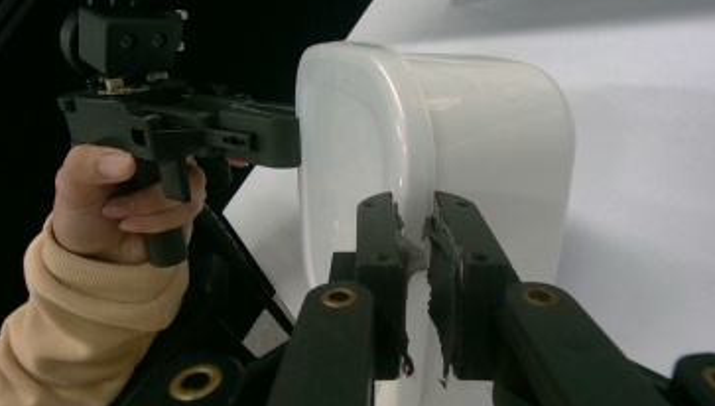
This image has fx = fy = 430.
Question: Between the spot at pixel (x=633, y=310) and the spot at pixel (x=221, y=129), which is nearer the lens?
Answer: the spot at pixel (x=633, y=310)

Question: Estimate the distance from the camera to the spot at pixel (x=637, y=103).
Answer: 7.7 in

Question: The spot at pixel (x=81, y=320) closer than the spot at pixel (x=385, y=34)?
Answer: yes

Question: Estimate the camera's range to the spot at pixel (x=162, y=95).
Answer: 9.3 in

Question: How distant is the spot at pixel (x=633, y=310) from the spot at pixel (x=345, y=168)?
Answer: 4.9 in

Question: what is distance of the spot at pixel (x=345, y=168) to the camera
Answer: 7.3 in

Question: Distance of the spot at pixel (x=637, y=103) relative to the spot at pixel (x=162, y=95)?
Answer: 9.5 in

